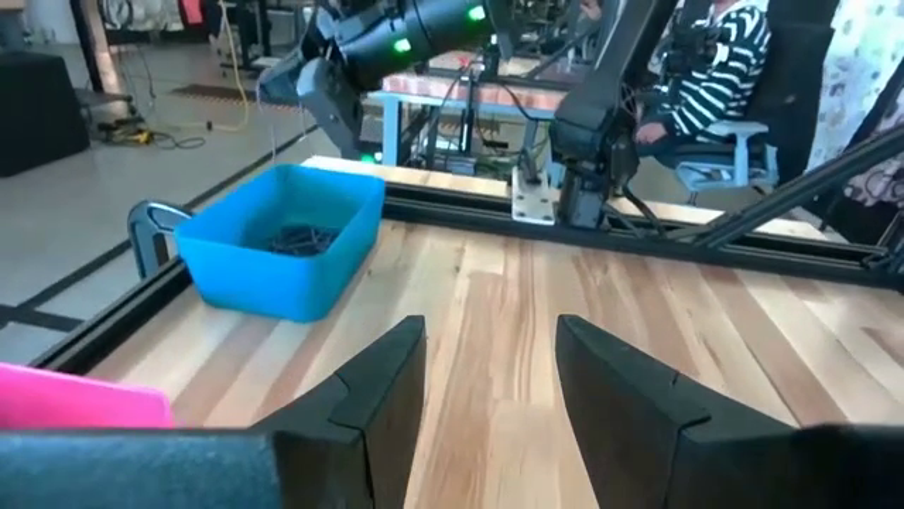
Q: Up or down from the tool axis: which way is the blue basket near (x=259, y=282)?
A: Down
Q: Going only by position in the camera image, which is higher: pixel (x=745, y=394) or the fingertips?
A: The fingertips
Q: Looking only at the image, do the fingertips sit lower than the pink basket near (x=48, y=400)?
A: Nope
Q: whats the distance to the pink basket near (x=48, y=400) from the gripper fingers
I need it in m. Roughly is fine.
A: 0.25 m
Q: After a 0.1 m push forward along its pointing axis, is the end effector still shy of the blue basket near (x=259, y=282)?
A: Yep
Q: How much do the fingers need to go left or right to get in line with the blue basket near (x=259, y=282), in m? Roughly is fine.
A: Left: 0.16 m
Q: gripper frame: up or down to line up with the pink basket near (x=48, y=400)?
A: Down
